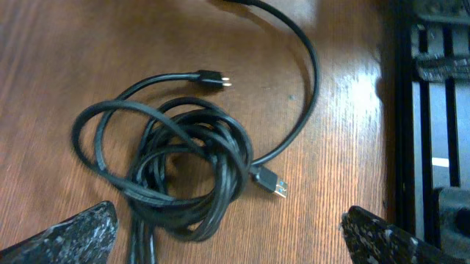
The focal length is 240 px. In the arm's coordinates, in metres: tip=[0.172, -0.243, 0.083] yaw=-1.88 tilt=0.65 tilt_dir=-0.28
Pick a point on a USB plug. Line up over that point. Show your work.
USB plug: at (266, 179)
Where the gripper would land: (235, 201)
Gap right in the image ~ 0.022 m
Gap up in the image ~ 0.016 m
Image right, in the arm's axes = (cos(yaw), sin(yaw)) = (cos(-1.88), sin(-1.88)) = (-0.304, -0.953)
Image up, in the arm's axes = (-sin(yaw), cos(yaw)) = (0.953, -0.304)
Move = gap right * image right + gap up * image up = 0.022 * (-0.304, -0.953) + 0.016 * (0.953, -0.304) = (0.009, -0.026) m
New position = tip + move = (0.172, -0.243) + (0.009, -0.026) = (0.181, -0.269) m
Distance to move = sqrt(0.009**2 + (-0.026)**2) = 0.028 m
Lined up to begin with (within 0.02 m)? 0.028 >= 0.02, so no
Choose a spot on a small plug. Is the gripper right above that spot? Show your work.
Small plug: at (211, 79)
Where the gripper would land: (235, 201)
Gap right in the image ~ -0.022 m
Gap up in the image ~ 0.096 m
Image right, in the arm's axes = (cos(yaw), sin(yaw)) = (cos(-1.88), sin(-1.88)) = (-0.304, -0.953)
Image up, in the arm's axes = (-sin(yaw), cos(yaw)) = (0.953, -0.304)
Move = gap right * image right + gap up * image up = -0.022 * (-0.304, -0.953) + 0.096 * (0.953, -0.304) = (0.098, -0.008) m
New position = tip + move = (0.172, -0.243) + (0.098, -0.008) = (0.270, -0.251) m
Distance to move = sqrt(0.098**2 + (-0.008)**2) = 0.098 m
Lined up (within 0.02 m)? 0.098 >= 0.02, so no
